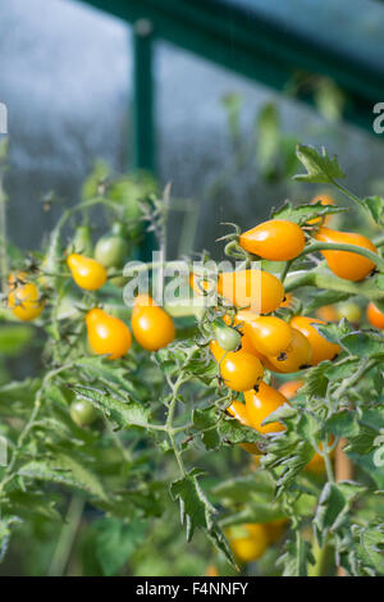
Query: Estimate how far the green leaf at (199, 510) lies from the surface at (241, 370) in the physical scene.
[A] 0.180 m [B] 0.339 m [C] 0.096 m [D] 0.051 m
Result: C
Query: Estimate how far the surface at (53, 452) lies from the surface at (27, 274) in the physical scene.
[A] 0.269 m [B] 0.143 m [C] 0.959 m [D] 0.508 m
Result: B
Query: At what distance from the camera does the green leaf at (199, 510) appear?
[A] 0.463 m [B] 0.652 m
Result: B
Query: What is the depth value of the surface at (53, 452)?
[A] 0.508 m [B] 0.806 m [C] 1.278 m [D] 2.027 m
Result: B
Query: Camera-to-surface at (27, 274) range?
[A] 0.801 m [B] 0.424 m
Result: A
